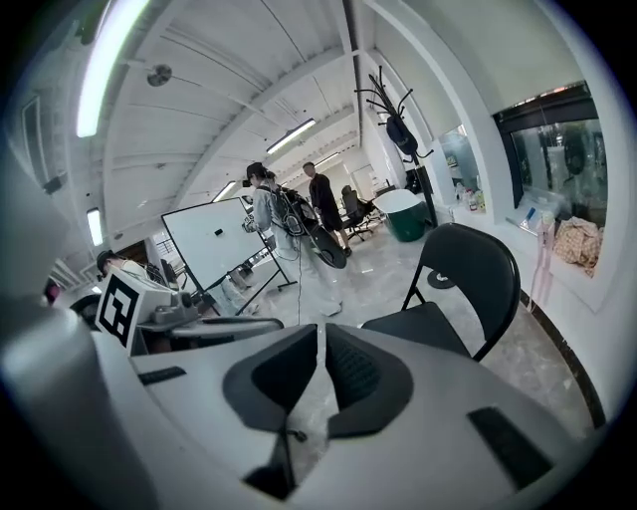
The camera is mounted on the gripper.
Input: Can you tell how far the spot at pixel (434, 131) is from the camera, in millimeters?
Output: Approximately 1129 mm.
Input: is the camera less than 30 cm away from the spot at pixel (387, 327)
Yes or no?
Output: no
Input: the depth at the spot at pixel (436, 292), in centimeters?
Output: Its depth is about 108 cm.
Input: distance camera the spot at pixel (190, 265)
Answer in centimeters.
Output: Roughly 129 cm from the viewpoint.
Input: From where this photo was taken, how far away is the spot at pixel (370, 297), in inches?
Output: Estimated at 58 in.
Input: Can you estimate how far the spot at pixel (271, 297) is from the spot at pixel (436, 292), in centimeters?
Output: 248 cm or so.
